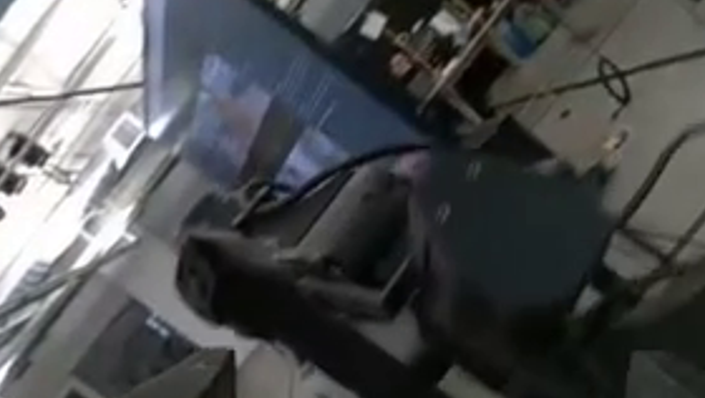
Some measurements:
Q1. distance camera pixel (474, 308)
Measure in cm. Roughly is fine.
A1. Around 32 cm

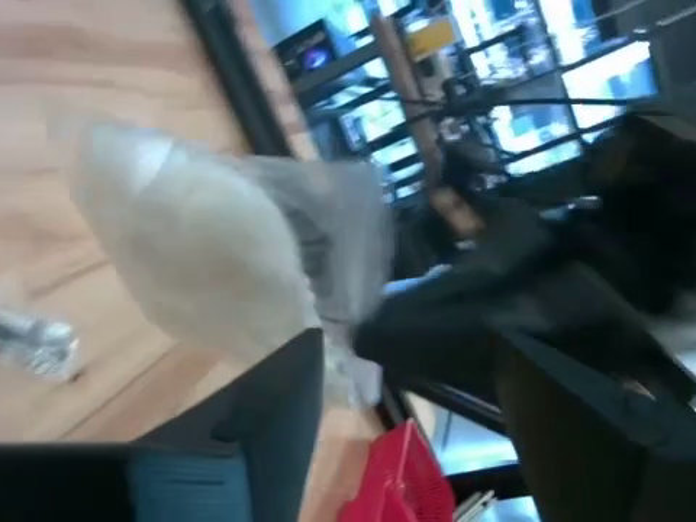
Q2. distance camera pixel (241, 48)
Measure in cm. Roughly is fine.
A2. Around 58 cm

